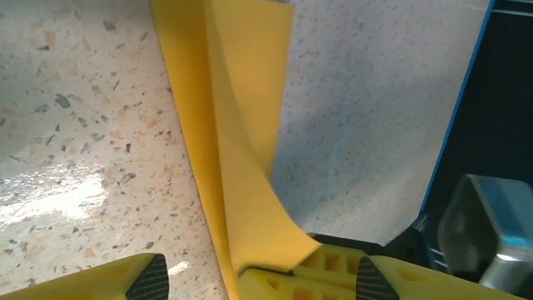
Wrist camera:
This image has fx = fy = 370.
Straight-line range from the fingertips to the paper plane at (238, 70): 92mm.
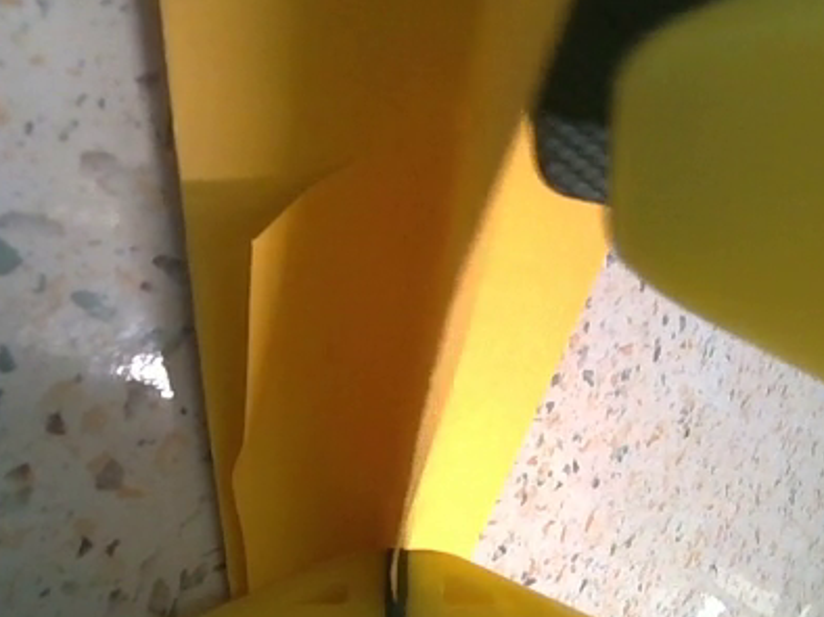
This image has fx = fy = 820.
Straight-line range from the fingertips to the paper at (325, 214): 46mm.
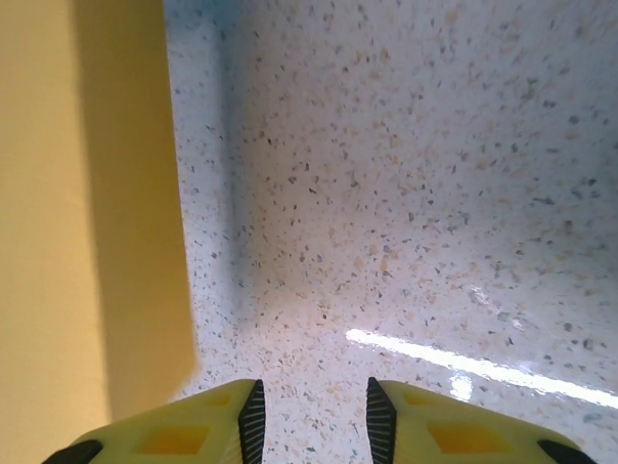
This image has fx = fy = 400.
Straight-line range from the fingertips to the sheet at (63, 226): 77mm.
